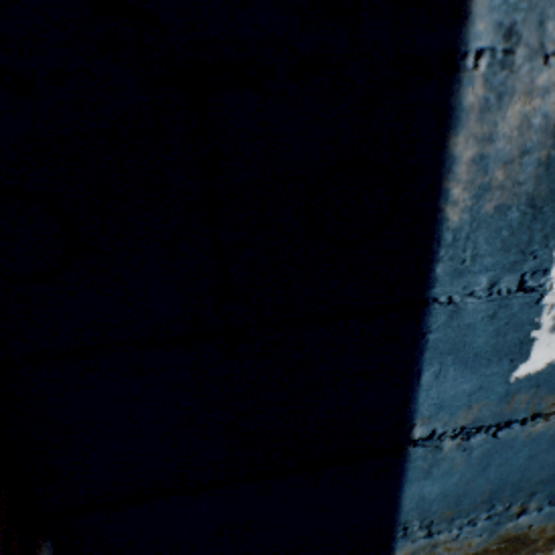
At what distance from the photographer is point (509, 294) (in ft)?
3.03

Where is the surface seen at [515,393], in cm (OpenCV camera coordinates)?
(42, 20, 106)

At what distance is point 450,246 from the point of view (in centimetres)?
85

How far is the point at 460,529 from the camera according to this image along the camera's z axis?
1.29 metres

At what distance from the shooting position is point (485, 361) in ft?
3.28

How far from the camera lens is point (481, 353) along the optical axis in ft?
3.23

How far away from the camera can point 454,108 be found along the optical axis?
737mm

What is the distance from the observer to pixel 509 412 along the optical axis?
109 cm

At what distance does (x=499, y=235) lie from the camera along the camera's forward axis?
855 mm

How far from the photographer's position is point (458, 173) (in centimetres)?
79

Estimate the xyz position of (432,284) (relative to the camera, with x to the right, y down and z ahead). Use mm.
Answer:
(222, 13, 886)

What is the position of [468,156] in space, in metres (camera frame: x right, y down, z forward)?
(0.24, -0.14, 0.78)
